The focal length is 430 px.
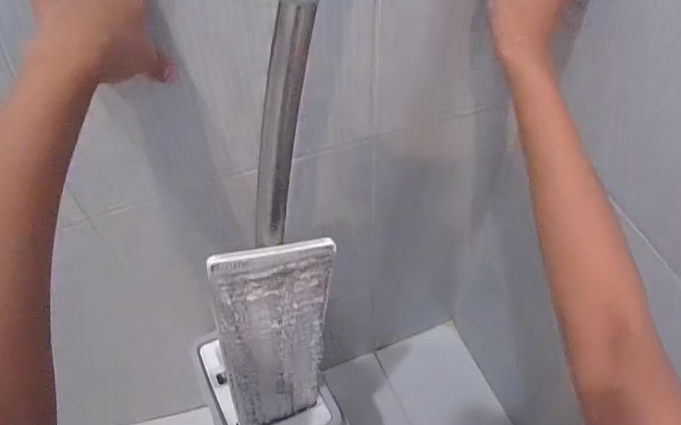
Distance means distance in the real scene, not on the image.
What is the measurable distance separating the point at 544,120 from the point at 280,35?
0.192 meters

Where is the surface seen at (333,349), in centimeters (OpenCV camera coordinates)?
(-2.1, 26.0, 79.8)

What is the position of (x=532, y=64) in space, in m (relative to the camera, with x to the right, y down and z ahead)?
(0.136, -0.107, 0.277)

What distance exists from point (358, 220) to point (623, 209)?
0.992 feet

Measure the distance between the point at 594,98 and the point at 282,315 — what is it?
1.111ft

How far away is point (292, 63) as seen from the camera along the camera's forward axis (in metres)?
0.230

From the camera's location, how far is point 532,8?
0.874ft

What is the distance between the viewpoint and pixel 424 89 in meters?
0.405

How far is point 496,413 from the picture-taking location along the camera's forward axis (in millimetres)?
756

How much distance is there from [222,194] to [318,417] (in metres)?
0.273

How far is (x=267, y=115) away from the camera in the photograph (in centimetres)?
25.0

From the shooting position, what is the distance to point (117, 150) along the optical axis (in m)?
0.334

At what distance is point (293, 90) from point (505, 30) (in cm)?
16.3

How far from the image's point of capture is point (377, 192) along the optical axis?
49.8 centimetres

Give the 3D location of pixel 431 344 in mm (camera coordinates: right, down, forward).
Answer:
(184, 283, 879)

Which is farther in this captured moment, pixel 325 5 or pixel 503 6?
pixel 325 5

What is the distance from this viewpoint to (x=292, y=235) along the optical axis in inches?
19.54

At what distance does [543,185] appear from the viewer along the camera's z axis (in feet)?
0.929

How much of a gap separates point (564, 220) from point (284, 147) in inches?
7.62
